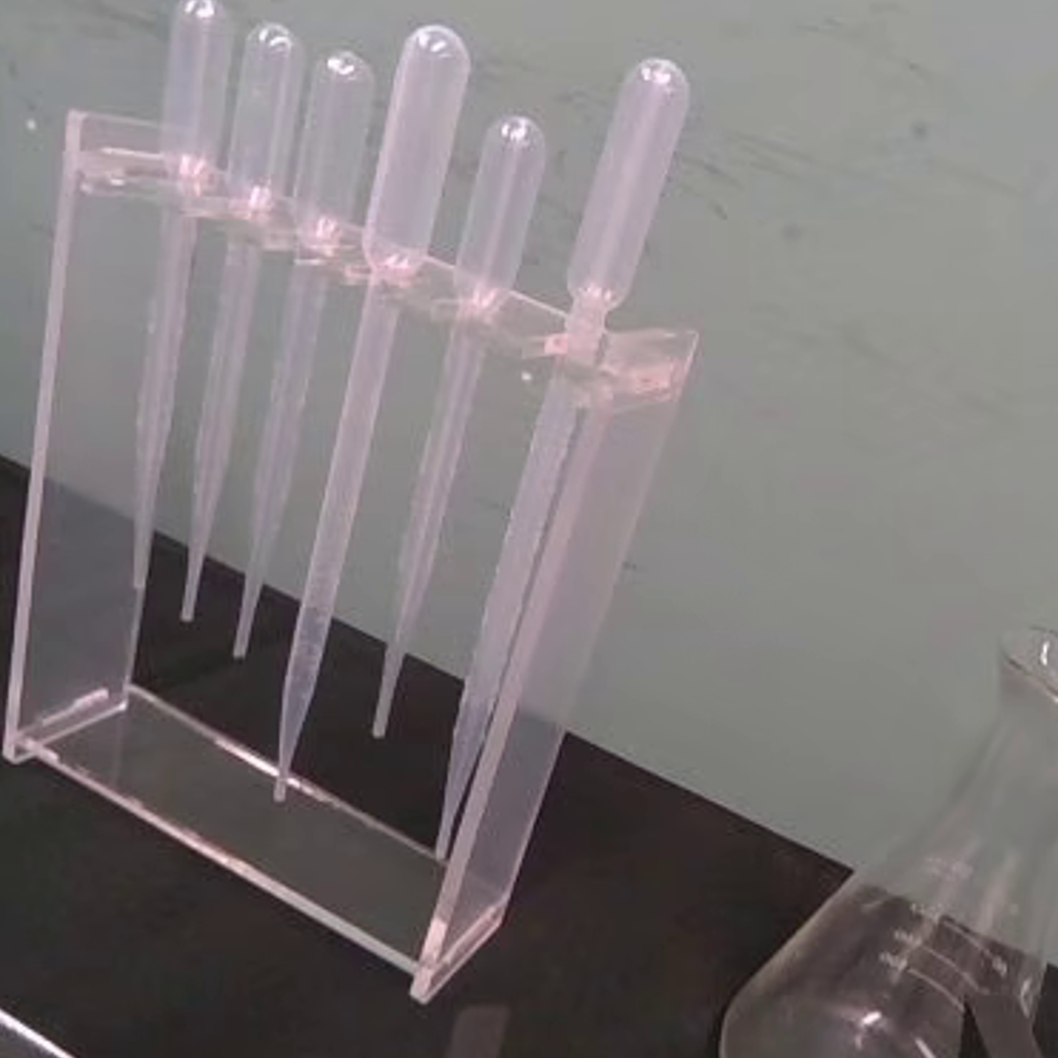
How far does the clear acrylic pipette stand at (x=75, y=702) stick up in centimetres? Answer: 18.3 cm.
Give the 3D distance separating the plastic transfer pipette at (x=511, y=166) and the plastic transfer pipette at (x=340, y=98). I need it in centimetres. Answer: 4.6 cm.
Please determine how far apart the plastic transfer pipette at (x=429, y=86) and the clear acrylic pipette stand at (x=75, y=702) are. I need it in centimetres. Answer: 22.7 cm.
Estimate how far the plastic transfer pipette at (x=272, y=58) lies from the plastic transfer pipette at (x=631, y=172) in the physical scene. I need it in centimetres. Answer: 9.1 cm.
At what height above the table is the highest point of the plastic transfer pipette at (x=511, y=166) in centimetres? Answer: 21.6 cm.
